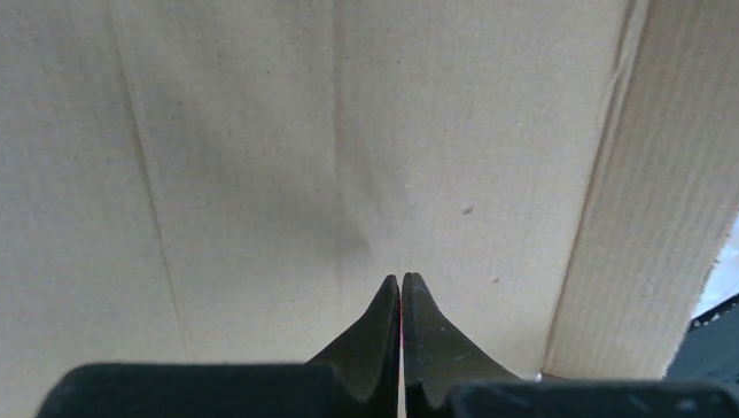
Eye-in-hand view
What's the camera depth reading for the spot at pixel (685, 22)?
146mm.
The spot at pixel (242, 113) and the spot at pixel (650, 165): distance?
135mm.
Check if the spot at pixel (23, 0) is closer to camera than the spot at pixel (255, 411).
No.
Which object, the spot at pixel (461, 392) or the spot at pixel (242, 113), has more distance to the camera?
The spot at pixel (242, 113).
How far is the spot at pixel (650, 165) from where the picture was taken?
165mm.
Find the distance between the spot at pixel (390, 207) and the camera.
161mm.
